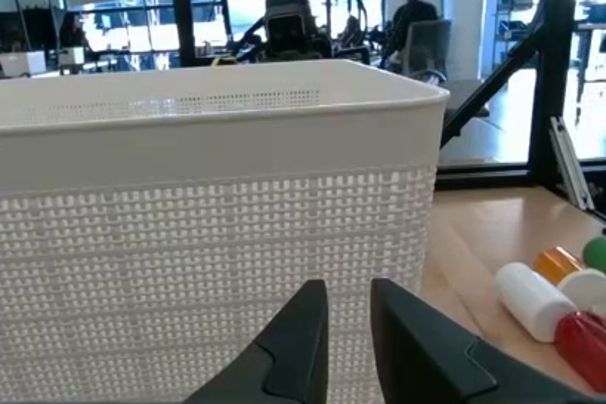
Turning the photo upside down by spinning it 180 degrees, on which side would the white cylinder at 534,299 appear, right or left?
left
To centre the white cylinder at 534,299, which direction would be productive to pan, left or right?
right
